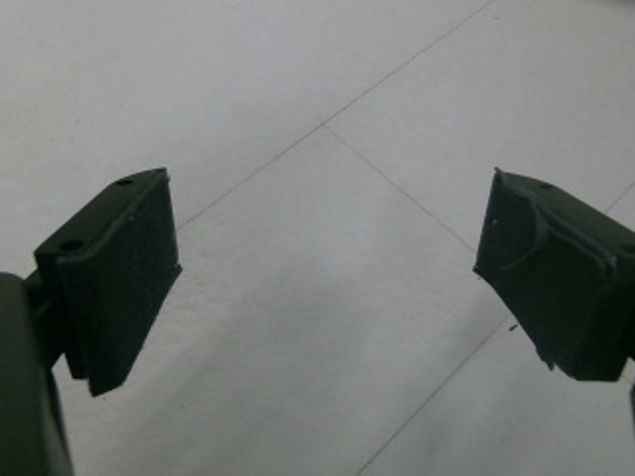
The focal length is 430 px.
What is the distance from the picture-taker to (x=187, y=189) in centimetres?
15.2

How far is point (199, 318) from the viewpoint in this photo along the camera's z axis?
130mm

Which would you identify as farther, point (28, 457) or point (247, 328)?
point (247, 328)

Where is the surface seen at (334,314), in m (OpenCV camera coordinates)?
(0.005, 0.023, 0.130)

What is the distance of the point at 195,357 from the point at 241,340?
14mm

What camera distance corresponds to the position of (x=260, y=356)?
12.5cm

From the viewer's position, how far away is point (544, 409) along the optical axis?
118 millimetres

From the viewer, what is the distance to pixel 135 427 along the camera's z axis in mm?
117

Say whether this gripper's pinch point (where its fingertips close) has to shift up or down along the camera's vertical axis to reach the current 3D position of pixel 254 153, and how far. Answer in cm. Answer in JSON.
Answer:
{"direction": "up", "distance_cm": 2.7}

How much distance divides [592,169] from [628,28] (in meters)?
0.078

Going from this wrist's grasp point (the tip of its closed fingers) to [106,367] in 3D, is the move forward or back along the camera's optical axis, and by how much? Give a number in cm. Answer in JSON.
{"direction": "back", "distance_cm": 3.1}

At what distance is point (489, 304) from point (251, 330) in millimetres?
72

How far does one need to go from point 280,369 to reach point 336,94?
0.107m

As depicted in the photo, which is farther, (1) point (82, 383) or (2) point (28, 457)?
(1) point (82, 383)

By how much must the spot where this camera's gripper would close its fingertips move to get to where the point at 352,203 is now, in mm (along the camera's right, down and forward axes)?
(11, -7, 40)

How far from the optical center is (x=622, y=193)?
5.81 inches

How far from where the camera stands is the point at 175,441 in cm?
11.5

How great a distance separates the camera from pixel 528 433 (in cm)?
11.5

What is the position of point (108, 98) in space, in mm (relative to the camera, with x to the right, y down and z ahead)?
(-86, -57, 172)

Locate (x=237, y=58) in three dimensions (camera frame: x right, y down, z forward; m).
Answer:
(-0.034, -0.076, 0.181)

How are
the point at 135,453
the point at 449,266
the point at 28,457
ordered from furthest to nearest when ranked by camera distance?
the point at 449,266, the point at 135,453, the point at 28,457

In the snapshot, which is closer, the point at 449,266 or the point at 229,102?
the point at 449,266

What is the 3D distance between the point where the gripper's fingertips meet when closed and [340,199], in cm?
4.2

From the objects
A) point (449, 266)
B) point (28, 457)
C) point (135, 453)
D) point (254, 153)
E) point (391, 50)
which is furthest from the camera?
point (391, 50)

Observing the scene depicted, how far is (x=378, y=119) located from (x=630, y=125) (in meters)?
0.091

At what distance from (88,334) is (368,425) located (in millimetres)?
77

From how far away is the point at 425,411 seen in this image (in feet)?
0.386
